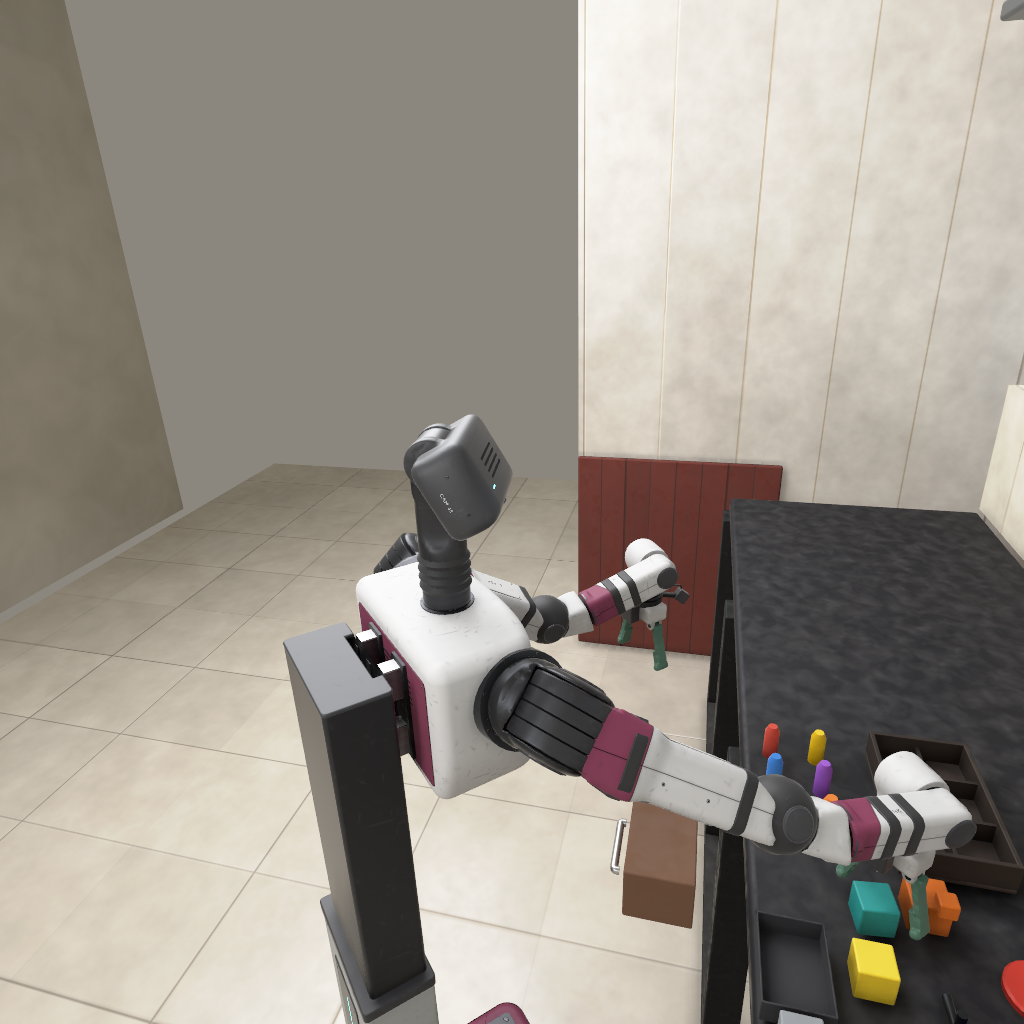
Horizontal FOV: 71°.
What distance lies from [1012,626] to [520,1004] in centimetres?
152.6

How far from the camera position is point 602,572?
3109 millimetres

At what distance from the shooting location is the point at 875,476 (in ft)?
8.783

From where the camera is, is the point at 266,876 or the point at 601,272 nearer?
the point at 266,876

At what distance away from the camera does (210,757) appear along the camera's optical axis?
2660 millimetres

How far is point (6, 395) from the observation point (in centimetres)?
367.7

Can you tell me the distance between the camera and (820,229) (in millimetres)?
2412

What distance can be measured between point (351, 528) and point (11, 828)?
8.138 feet

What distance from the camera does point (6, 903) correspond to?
2.114 m

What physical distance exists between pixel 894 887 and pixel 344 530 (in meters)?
3.877

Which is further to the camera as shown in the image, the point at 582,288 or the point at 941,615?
the point at 582,288

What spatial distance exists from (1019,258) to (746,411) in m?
0.959

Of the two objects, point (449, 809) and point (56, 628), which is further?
point (56, 628)

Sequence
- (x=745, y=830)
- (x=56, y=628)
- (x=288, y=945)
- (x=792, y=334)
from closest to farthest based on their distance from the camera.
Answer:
(x=745, y=830)
(x=288, y=945)
(x=792, y=334)
(x=56, y=628)

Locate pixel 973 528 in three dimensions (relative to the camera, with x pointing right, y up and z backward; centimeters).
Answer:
(143.6, -5.1, -221.0)

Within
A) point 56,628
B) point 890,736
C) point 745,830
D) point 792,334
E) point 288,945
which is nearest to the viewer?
point 745,830

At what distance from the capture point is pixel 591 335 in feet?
9.008

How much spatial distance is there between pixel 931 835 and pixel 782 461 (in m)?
2.056

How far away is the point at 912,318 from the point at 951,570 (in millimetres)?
968

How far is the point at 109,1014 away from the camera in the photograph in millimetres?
1804

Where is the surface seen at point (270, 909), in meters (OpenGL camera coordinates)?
(-0.701, -1.154, -2.063)

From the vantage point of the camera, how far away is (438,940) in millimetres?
1956

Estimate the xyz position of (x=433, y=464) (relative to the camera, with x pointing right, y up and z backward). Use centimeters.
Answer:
(-8.4, 5.1, -75.7)
